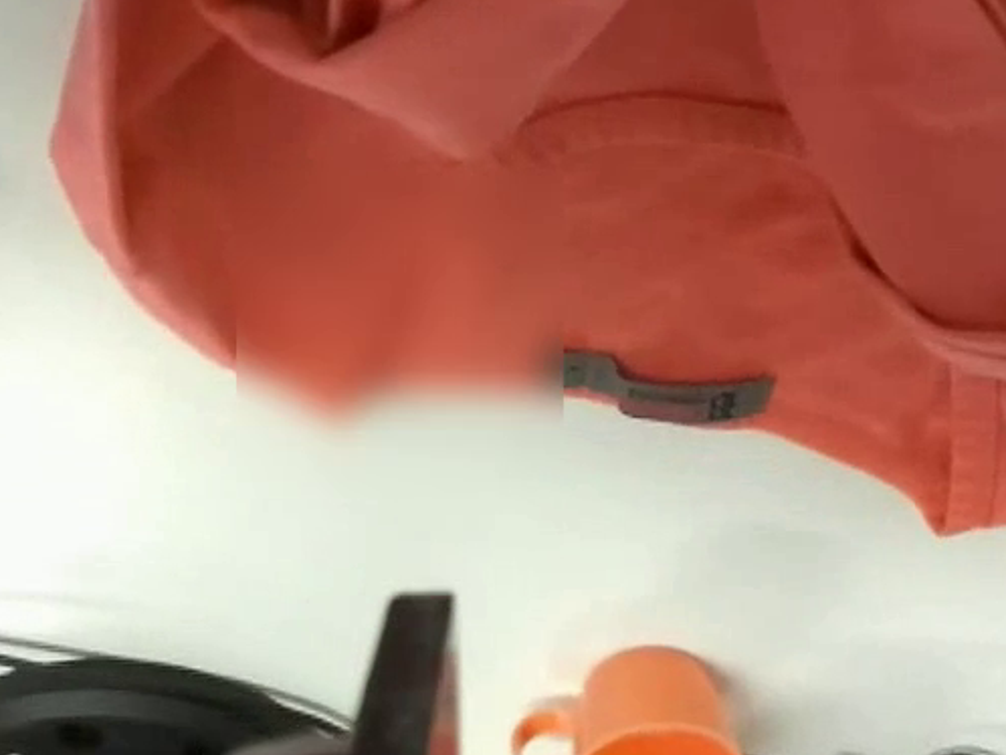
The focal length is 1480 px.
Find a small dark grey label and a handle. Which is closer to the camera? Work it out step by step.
Small dark grey label: at (673, 392), depth ≈ 41.7 cm
Handle: at (526, 737), depth ≈ 51.5 cm
Comparison: 41.7 < 51.5
Closer to the camera: small dark grey label
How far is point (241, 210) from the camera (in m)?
0.372
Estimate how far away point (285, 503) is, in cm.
45.7
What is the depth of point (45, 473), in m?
0.447
